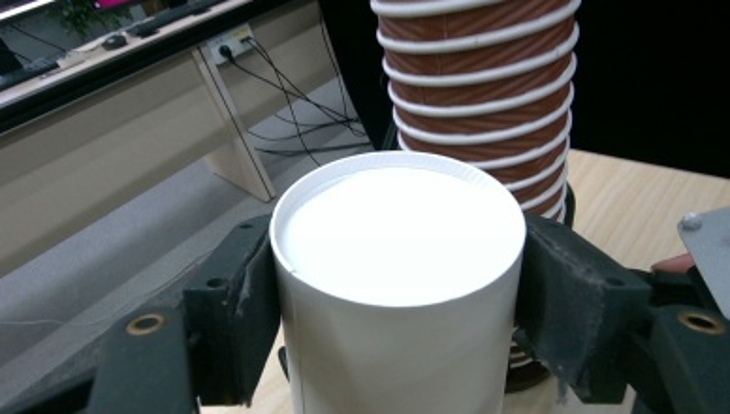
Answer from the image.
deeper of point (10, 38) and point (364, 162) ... Point (10, 38).
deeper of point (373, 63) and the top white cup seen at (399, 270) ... Point (373, 63).
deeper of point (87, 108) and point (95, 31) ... Point (95, 31).
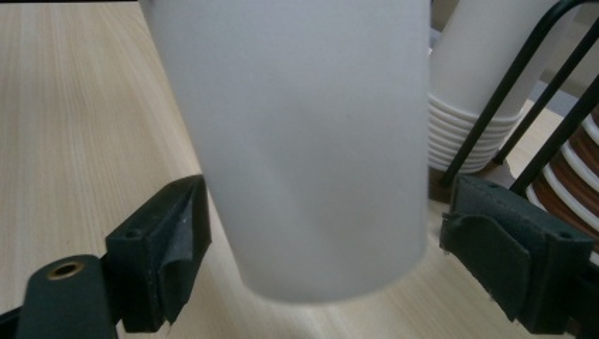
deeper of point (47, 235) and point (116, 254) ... Point (47, 235).
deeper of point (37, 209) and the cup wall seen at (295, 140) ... Point (37, 209).
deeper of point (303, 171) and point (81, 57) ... Point (81, 57).
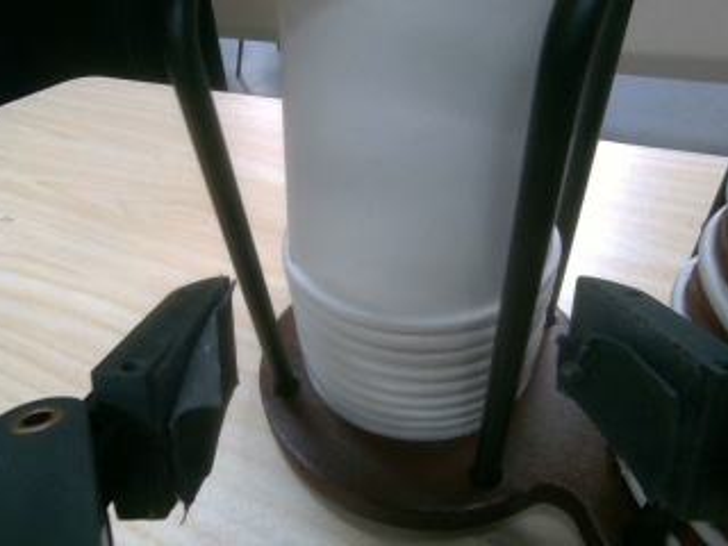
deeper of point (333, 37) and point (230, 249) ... Point (230, 249).
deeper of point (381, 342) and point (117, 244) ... Point (117, 244).
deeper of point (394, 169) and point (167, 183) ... Point (167, 183).
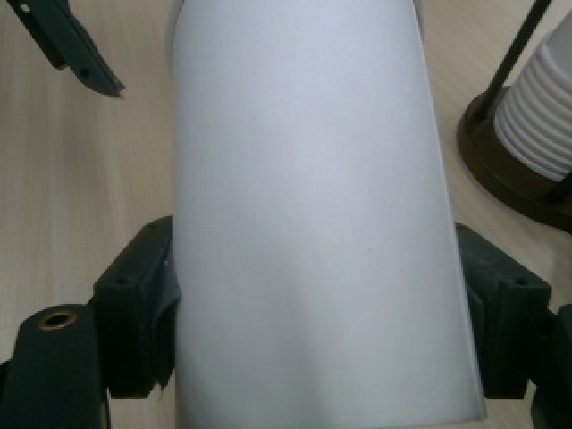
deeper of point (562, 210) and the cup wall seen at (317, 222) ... Point (562, 210).
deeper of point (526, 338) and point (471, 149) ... Point (471, 149).
